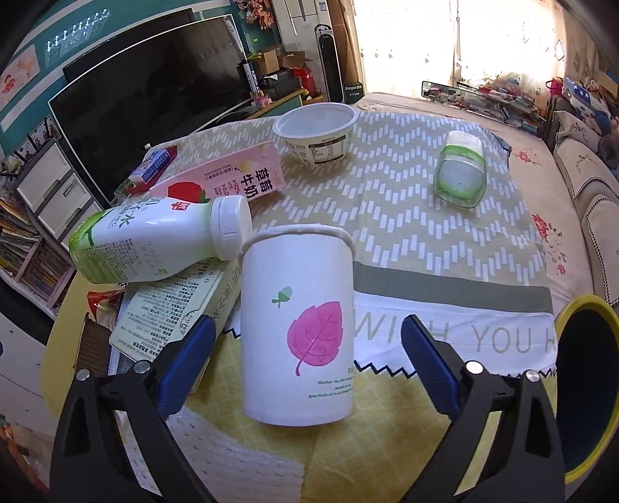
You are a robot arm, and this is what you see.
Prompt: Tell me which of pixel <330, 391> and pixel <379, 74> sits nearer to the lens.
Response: pixel <330, 391>

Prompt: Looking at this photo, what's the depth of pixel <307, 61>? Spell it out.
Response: sixty-eight inches

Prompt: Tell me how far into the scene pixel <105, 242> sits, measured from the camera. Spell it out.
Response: five inches

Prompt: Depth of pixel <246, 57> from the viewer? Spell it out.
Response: fifty-eight inches

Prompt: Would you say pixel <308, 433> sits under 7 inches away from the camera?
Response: yes

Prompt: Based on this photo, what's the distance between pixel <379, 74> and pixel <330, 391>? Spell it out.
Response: one hundred thirteen inches

